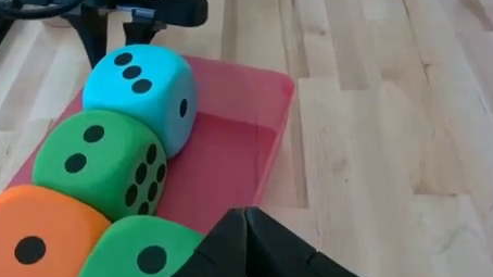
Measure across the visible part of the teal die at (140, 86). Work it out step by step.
True span ~ 9.9 cm
Opposite edges: (99, 63), (194, 117)
Span in pixels = sqrt((194 - 99)**2 + (117 - 63)**2) = 109 px
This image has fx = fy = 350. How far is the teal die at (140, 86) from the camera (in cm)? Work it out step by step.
Depth = focal length * true span / span in pixels = 350 * 9.9 / 109 = 31.8 cm
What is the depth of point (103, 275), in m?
0.20
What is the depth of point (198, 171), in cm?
33.4
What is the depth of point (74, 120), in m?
0.28
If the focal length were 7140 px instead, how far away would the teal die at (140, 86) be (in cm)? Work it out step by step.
Depth = focal length * true span / span in pixels = 7140 * 9.9 / 109 = 648.5 cm
